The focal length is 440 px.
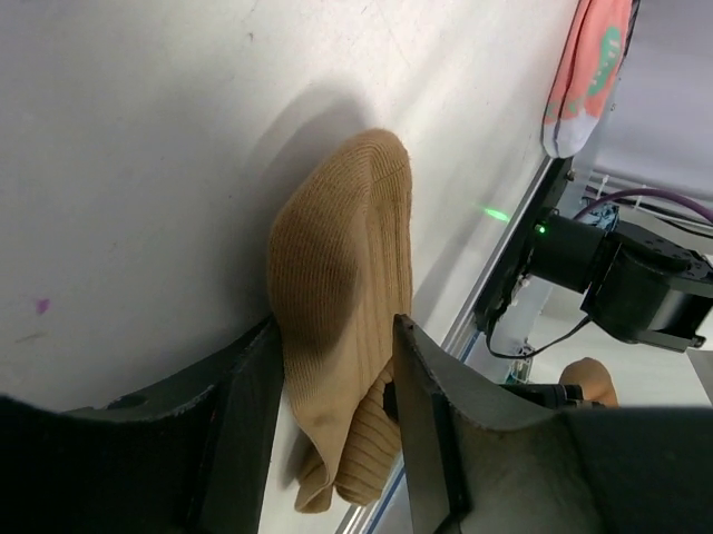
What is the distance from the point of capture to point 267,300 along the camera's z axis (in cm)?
14.5

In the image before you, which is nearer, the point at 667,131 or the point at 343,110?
the point at 343,110

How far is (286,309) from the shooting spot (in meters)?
0.13

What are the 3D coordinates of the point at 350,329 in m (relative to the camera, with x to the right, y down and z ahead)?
(-0.002, 0.022, 0.162)

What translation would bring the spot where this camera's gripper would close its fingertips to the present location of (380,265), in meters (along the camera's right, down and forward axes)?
(0.016, -0.019, 0.017)

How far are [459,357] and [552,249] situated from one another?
131 millimetres

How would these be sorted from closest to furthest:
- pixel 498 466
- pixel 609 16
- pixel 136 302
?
1. pixel 498 466
2. pixel 136 302
3. pixel 609 16

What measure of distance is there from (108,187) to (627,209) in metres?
0.74

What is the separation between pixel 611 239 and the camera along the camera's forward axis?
37.5 centimetres

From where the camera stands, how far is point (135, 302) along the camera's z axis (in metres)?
0.10

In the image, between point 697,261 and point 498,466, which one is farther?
point 697,261

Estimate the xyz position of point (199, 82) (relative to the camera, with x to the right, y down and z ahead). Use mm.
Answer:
(-34, -41, 95)

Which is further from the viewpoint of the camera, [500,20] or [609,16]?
[609,16]

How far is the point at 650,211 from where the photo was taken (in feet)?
2.10

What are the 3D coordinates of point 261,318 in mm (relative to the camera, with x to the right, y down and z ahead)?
(-31, 16, 145)

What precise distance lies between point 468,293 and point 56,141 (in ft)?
1.04

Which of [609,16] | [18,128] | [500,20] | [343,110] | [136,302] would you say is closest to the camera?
[18,128]

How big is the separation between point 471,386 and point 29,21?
0.10 m

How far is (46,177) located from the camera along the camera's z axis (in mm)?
78

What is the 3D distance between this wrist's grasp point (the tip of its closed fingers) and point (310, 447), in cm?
10.1

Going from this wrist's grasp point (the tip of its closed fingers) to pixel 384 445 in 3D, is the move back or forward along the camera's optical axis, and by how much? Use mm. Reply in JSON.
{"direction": "forward", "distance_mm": 70}

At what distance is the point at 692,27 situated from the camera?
1.514 feet

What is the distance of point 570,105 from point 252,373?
1.073 ft

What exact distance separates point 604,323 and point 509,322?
0.20 m

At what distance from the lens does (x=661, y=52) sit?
0.50 m

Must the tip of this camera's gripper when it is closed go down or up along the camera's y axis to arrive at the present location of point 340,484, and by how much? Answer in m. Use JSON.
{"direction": "down", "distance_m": 0.087}

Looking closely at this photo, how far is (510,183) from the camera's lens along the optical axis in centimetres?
33.4
